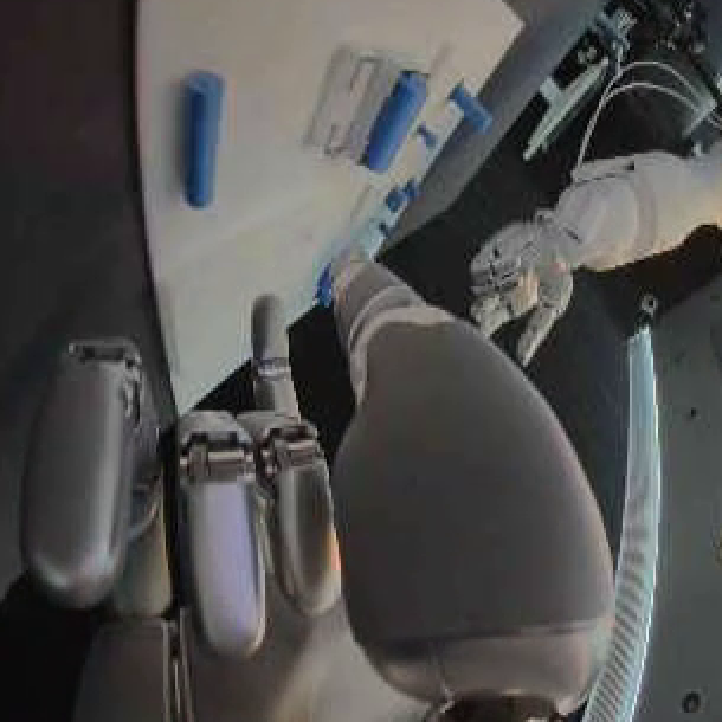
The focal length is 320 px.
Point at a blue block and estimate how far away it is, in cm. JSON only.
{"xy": [202, 91], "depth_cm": 8.8}
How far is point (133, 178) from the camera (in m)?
0.108
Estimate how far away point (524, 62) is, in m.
0.326
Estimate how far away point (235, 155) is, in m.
0.143
